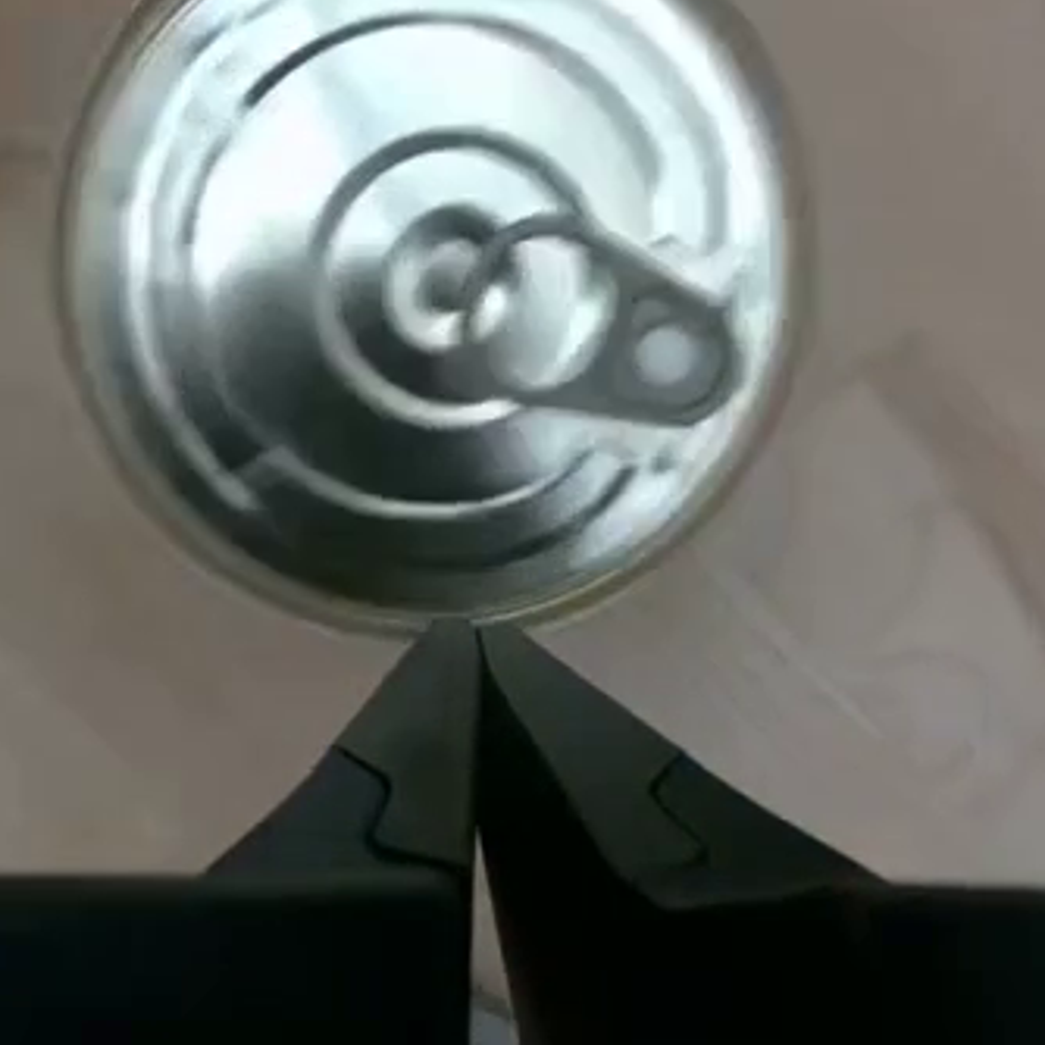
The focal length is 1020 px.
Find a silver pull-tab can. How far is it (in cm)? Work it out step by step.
Location: (433, 264)
Endpoints: (61, 273), (802, 273)
Span in the image = 802 - 61 = 741 px
True span ≈ 11.5 cm
Depth = focal length * true span / span in the image = 1020 * 11.5 / 741 = 15.8 cm
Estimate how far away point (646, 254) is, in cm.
15.5
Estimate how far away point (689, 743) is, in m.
0.17
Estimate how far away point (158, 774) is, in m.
0.16
